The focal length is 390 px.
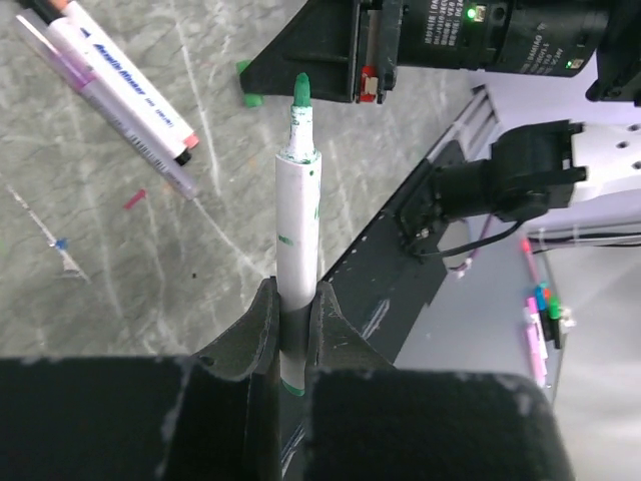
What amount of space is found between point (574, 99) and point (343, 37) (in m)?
0.535

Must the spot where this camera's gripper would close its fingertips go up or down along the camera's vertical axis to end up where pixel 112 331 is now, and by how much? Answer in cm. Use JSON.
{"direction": "down", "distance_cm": 2.9}

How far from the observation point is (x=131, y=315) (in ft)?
0.707

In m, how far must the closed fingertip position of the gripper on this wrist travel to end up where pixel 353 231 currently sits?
0.218

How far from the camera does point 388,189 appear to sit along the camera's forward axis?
0.411 m

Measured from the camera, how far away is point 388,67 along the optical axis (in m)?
0.218

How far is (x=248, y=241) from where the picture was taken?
0.910 feet

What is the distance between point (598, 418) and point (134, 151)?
1284mm

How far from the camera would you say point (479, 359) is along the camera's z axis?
51.7 centimetres

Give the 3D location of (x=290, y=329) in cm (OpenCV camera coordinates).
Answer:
(-0.7, 2.1, 9.5)

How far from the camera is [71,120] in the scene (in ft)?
0.670

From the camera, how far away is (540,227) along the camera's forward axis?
2.361 feet

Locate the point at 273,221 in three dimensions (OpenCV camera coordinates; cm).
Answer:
(-3.4, -1.6, 29.6)

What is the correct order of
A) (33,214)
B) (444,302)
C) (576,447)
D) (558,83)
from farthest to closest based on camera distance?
(576,447), (558,83), (444,302), (33,214)

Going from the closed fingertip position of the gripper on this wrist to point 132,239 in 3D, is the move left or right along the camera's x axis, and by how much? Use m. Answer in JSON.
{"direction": "left", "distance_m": 0.099}

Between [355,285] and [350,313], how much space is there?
0.026 metres

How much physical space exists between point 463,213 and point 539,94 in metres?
0.327

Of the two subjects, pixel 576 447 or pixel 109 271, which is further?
pixel 576 447

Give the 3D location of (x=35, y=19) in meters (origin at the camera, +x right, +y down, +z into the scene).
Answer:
(-0.141, -0.111, 0.193)

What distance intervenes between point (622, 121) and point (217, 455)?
0.744 m

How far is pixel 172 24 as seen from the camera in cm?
25.2

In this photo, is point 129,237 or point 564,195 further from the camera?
point 564,195

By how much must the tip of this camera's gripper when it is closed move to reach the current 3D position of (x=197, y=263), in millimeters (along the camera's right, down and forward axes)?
(-71, -5, 98)

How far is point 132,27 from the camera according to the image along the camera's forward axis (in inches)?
9.18

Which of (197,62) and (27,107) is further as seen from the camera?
(197,62)

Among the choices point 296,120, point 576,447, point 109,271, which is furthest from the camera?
point 576,447

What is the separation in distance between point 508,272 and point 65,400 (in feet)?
2.235
